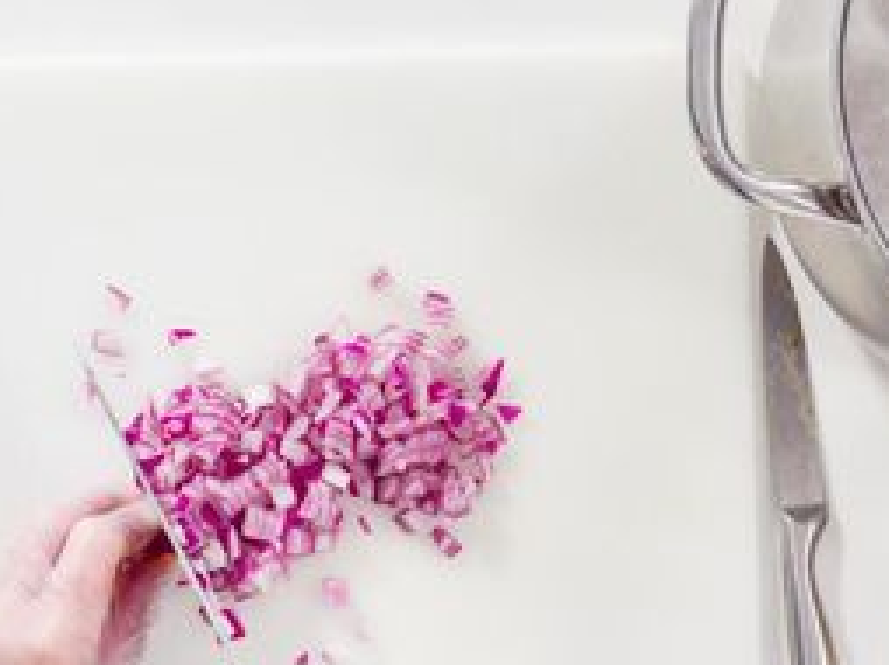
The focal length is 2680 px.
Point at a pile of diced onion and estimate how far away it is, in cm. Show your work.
Pixel: (327, 449)
Edges: (159, 498), (516, 407)
Size in pixels = √((516 - 159)² + (498 - 407)²) = 368 px
True size ≈ 14.2 cm
Distance = focal length × true size / size in pixels = 2680 × 14.2 / 368 = 103.4 cm
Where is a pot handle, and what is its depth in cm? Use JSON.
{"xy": [712, 64], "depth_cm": 93.6}
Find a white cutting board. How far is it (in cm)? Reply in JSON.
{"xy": [267, 260], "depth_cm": 105.2}
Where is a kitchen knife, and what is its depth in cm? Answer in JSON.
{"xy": [799, 498], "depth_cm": 104.5}
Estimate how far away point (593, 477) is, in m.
1.056
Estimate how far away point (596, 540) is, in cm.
105.9
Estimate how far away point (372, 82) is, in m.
1.047
